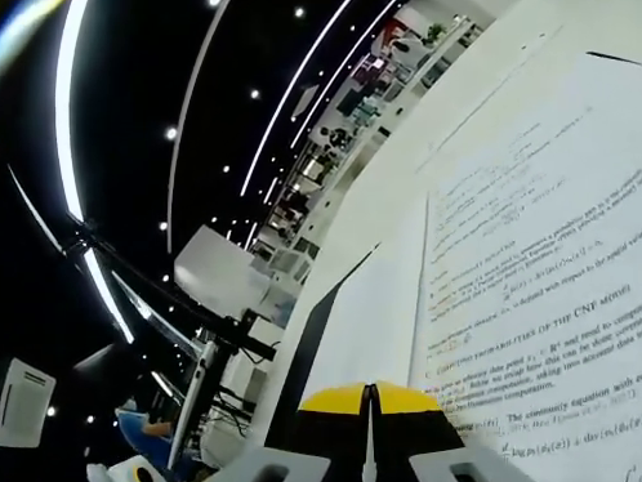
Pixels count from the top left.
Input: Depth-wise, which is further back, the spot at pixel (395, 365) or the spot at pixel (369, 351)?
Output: The spot at pixel (369, 351)
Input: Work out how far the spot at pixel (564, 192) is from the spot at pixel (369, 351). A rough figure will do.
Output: Roughly 177 mm
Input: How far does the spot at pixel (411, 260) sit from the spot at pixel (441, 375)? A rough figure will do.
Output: Roughly 120 mm
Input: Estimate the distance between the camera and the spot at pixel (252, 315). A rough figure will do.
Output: Roughly 4314 mm
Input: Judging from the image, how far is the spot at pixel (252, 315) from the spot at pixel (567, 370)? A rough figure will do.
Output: Roughly 4588 mm
